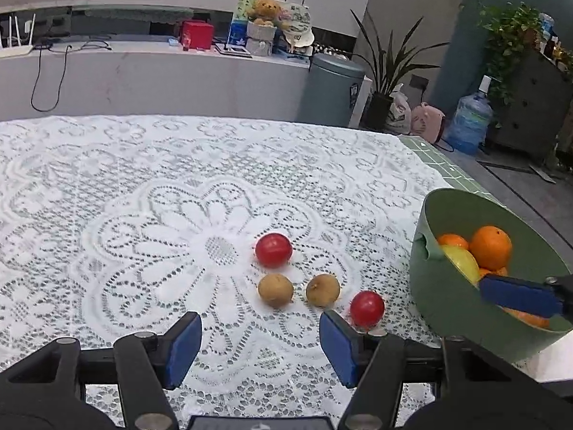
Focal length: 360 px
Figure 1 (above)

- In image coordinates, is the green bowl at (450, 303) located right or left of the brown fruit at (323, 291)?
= right
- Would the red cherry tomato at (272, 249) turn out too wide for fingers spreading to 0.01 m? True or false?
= True.
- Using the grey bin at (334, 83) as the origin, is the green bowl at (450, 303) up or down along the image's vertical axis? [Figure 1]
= down
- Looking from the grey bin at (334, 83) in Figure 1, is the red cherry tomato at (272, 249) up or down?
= down
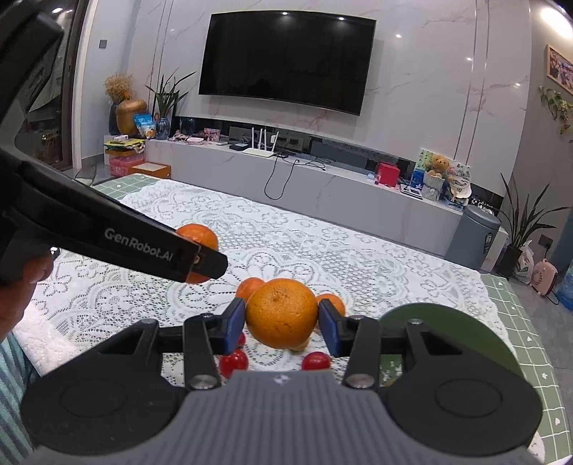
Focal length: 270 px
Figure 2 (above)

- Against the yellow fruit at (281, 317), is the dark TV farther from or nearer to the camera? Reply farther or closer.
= farther
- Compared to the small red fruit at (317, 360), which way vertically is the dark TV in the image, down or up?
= up
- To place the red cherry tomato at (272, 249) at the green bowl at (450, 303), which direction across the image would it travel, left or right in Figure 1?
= right
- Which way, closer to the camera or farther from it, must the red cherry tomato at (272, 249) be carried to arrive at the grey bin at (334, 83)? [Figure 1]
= farther
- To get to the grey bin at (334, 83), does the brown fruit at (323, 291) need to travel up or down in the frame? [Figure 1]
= up
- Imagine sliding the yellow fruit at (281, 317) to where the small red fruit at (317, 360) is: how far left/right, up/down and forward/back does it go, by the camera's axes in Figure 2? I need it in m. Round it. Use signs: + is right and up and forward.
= 0.04, -0.08, 0.12
